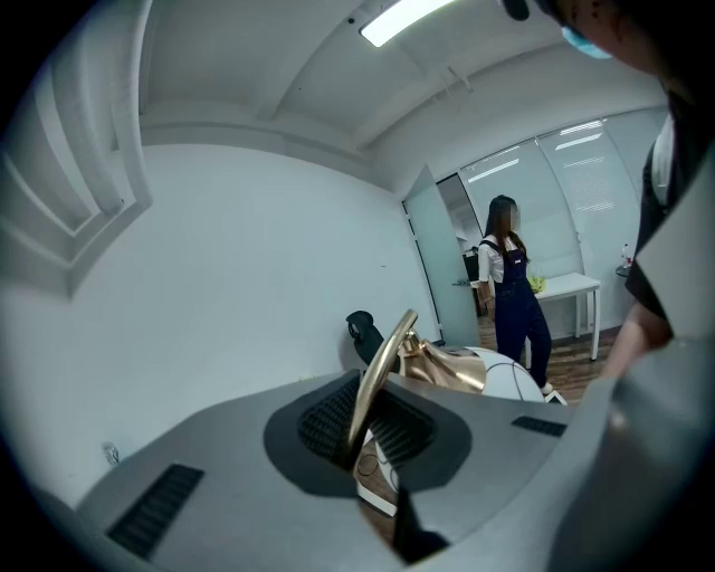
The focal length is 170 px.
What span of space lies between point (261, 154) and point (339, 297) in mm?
1300

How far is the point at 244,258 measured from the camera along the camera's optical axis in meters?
0.865

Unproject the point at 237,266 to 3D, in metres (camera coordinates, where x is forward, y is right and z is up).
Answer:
(0.832, -0.688, 0.110)

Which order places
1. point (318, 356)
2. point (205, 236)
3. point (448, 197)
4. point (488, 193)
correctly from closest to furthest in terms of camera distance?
point (205, 236)
point (318, 356)
point (488, 193)
point (448, 197)

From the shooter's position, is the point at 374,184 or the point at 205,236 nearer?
the point at 205,236

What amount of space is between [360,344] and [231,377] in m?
0.734

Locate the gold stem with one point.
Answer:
(378, 374)

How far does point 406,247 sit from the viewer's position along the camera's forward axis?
2.119 m

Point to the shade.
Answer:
(446,368)

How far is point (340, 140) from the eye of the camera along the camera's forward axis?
1893 mm

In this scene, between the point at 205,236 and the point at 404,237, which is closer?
the point at 205,236

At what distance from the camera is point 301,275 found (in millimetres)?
1095

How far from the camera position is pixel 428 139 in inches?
70.53

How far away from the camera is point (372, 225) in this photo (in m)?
1.744

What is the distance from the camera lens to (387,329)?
1.570 m

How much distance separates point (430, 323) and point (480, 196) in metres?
1.775

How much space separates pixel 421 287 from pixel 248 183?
85.23 inches

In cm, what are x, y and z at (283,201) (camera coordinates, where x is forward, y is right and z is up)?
(109.7, -55.2, 61.5)

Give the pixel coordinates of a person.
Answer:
(509, 294)

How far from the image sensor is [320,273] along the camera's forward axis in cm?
119.8
